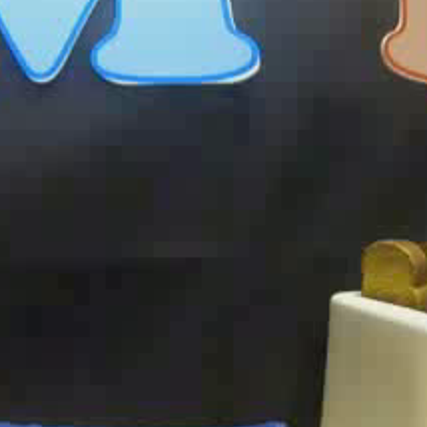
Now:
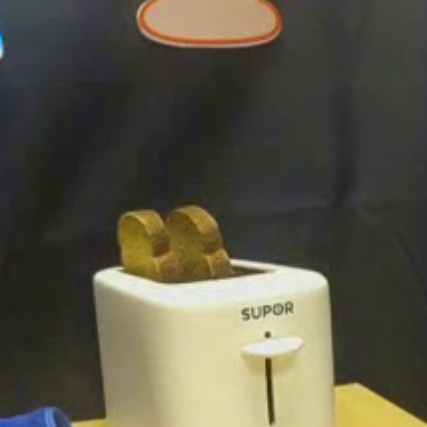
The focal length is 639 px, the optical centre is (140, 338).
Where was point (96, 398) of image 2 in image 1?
[311, 416]
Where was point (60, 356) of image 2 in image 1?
[275, 371]
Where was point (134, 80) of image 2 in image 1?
[368, 108]
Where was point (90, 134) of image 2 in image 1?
[334, 156]
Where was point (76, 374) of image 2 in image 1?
[287, 390]
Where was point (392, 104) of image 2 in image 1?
out of view
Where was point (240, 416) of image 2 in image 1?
out of view
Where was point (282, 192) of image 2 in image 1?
out of view
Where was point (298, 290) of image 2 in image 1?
out of view
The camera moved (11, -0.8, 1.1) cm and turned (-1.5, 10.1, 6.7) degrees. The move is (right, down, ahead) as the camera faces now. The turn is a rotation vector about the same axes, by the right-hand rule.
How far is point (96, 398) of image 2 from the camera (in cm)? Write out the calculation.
Match in image 1: (311, 416)
Lens distortion: too large to triangulate
Depth: about 65.3 cm
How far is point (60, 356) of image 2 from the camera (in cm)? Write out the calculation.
Match in image 1: (275, 371)
Lens distortion: too large to triangulate
Depth: about 63.8 cm
